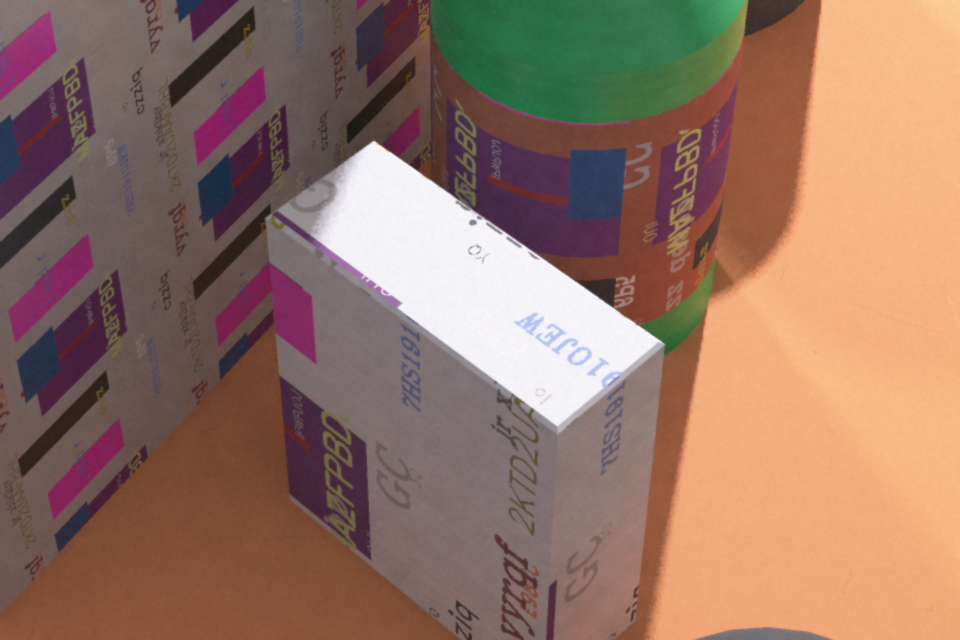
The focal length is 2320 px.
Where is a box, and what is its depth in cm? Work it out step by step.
Pixel: (461, 407)
Edge pixels: (272, 289), (642, 547)
Size in pixels = √((642 − 272)² + (547 − 289)²) = 451 px
Actual size ≈ 8.5 cm
Depth = focal length × actual size / size in pixels = 2320 × 8.5 / 451 = 43.7 cm
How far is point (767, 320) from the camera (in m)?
0.512
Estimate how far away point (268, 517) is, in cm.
47.6
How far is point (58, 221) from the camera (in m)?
0.415
